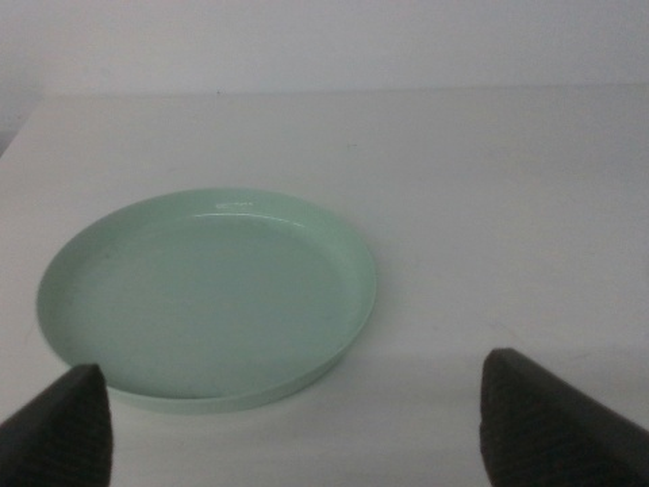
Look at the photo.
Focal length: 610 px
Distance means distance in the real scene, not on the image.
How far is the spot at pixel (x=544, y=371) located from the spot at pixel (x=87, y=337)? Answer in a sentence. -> The real-world distance between the spot at pixel (x=544, y=371) and the spot at pixel (x=87, y=337) is approximately 26.0 centimetres.
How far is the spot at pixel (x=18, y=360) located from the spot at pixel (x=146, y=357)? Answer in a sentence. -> The real-world distance between the spot at pixel (x=18, y=360) and the spot at pixel (x=146, y=357) is approximately 6.5 centimetres.
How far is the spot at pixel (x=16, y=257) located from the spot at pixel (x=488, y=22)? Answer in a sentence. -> The real-world distance between the spot at pixel (x=16, y=257) and the spot at pixel (x=488, y=22) is approximately 45.0 centimetres.
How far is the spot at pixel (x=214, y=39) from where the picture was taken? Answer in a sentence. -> The distance from the camera to the spot at pixel (x=214, y=39) is 56.3 centimetres.
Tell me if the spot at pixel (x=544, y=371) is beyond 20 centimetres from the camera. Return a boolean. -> false
